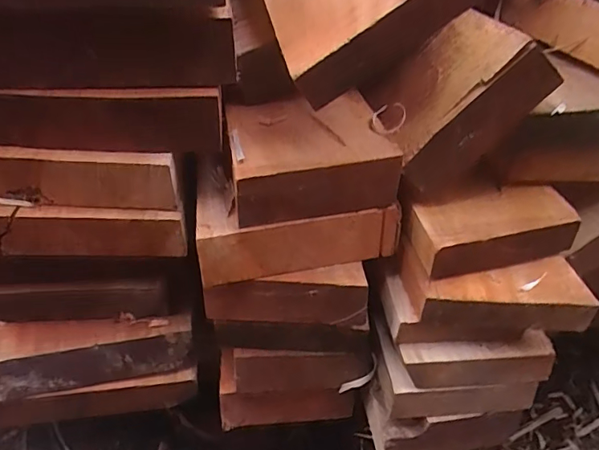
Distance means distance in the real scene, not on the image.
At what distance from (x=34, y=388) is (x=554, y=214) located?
1.475 ft

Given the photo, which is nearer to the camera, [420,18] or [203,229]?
[420,18]

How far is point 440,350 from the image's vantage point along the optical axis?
0.389 metres

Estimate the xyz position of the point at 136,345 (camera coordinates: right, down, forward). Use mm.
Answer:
(-142, 105, 435)

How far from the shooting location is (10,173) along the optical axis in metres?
0.352

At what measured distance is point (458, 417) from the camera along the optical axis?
1.348 feet

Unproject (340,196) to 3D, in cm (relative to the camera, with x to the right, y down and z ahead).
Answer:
(3.0, -2.0, 35.9)

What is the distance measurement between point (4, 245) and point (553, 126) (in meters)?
0.422

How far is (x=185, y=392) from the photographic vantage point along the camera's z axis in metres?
0.464

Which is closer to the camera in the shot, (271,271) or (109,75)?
(109,75)

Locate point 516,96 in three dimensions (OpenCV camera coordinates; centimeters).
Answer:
(15.0, -8.8, 34.5)

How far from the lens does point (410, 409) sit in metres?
0.405

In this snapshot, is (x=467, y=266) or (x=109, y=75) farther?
(x=467, y=266)

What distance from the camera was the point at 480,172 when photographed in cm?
38.0

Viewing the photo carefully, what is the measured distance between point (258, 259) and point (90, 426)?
0.416m

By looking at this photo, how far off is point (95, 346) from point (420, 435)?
0.926 feet

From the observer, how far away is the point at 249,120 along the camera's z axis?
38.8 centimetres

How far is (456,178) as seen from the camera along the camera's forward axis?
0.377 metres

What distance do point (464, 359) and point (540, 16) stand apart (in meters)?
0.335

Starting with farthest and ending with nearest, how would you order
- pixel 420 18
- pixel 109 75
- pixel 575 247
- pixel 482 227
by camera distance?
pixel 575 247 > pixel 482 227 > pixel 109 75 > pixel 420 18

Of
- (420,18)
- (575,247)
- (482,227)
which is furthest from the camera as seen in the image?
(575,247)

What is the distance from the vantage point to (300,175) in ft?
1.118

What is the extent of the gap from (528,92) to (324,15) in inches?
5.90
